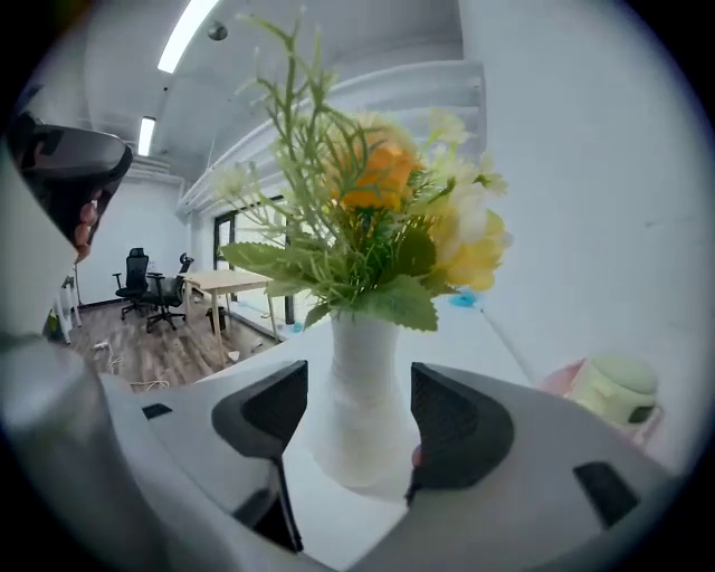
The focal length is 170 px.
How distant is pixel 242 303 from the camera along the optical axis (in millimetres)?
2460

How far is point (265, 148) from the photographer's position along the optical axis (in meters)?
1.11

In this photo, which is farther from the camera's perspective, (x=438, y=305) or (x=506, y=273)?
(x=438, y=305)

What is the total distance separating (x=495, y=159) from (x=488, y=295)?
0.65 m

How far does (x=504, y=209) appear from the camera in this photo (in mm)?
530

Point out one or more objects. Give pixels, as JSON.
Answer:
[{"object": "white vase", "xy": [361, 390]}]

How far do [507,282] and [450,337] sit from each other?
306 millimetres

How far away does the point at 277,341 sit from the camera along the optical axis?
1663 millimetres

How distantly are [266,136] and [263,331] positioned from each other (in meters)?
1.94

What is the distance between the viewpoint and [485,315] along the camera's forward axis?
2.277 ft

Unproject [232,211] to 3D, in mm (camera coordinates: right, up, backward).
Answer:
(-2172, 1250, -2397)

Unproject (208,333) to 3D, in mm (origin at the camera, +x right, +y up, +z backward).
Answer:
(-1759, -583, -1551)

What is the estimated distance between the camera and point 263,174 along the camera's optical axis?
5.080ft

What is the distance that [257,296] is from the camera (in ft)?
7.47

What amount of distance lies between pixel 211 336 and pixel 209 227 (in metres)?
2.50

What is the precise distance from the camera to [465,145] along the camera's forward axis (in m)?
0.79
